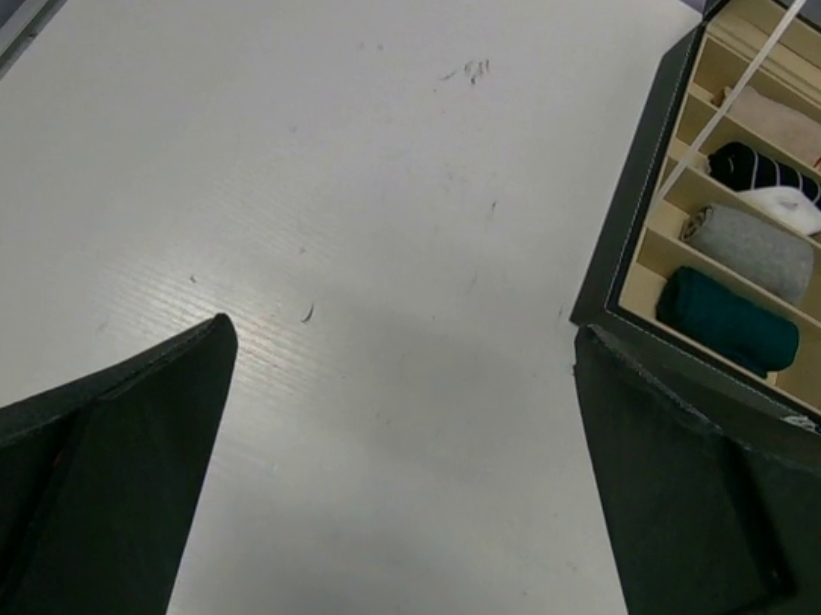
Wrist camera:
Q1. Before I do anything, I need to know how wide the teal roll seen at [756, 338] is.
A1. 3.9cm.

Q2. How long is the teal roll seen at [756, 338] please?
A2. 9.5cm.

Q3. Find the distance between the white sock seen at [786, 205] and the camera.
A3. 41.5cm.

